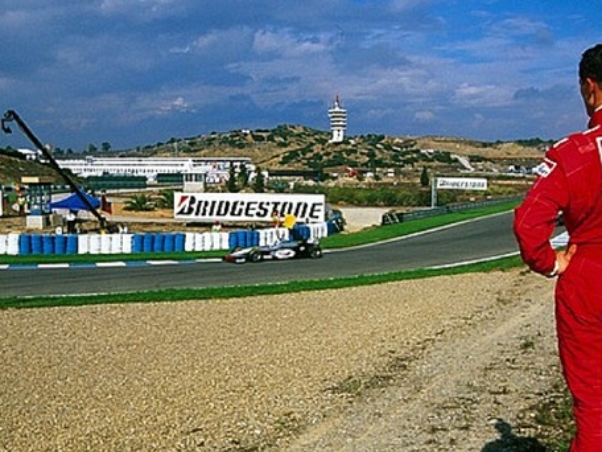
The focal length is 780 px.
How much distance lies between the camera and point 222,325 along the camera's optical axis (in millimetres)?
14545

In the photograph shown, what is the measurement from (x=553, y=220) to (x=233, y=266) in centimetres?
2538

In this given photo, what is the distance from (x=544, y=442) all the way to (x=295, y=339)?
6903 millimetres

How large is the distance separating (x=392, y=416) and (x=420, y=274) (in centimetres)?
1630

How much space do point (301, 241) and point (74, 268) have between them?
8.72 m

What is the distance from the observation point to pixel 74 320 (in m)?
15.8

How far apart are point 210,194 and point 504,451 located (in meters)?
38.9

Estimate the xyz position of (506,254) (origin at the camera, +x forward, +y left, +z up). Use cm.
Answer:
(3092, -829, -114)

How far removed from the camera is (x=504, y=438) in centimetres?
645

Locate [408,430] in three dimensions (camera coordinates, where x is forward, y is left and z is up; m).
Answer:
(7.05, -0.99, -1.88)

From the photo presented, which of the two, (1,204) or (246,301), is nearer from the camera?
(246,301)

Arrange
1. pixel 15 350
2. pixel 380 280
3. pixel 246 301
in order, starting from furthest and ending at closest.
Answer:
pixel 380 280, pixel 246 301, pixel 15 350

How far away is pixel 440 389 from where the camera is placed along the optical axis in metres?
8.55

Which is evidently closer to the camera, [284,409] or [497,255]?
[284,409]

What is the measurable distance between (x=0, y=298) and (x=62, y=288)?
2.25 metres

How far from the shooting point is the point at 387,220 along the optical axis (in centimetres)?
5074

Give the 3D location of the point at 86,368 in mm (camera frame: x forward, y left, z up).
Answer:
(11046, 3028, -2009)

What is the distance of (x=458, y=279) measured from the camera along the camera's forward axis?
21.0 metres

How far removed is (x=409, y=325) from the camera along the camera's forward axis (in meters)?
13.5

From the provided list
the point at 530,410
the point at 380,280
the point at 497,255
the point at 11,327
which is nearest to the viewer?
the point at 530,410

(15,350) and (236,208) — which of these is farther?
(236,208)

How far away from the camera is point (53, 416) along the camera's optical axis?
8.55 m

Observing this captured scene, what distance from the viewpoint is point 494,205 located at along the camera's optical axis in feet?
228
